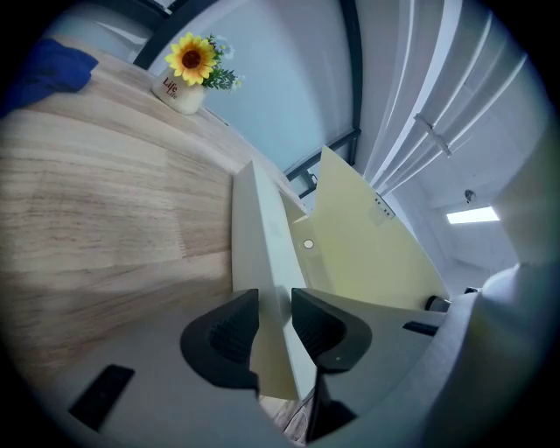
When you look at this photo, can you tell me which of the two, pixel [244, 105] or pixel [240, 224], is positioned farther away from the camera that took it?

Pixel [244, 105]

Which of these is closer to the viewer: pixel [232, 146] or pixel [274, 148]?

Pixel [232, 146]

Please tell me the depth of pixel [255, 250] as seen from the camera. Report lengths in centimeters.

12.9cm

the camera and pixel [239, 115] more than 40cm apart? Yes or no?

Yes

